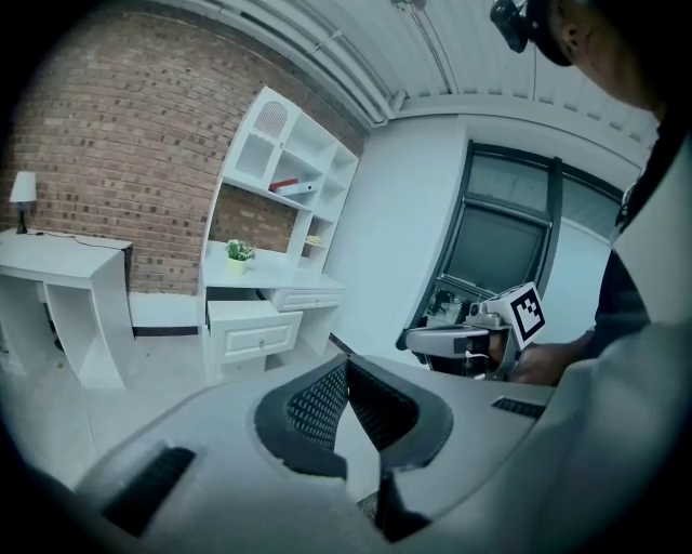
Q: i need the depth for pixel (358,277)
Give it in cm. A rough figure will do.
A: Approx. 161 cm
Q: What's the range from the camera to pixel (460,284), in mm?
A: Approx. 1292 mm
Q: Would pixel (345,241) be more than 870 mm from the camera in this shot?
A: Yes
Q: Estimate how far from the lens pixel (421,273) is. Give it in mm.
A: Approx. 1254 mm
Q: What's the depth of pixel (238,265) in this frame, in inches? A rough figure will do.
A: Approx. 32 in
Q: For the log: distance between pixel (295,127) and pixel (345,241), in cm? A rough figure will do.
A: Approx. 117 cm
